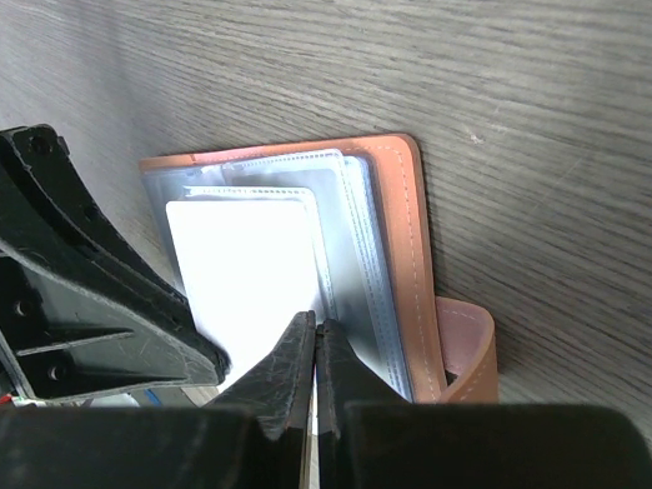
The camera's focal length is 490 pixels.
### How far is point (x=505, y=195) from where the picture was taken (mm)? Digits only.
99

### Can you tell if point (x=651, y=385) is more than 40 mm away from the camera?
Yes

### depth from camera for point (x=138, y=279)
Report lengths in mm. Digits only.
183

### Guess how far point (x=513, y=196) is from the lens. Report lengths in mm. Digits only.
98

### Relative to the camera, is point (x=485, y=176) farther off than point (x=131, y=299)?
No

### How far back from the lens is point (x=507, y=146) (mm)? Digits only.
95

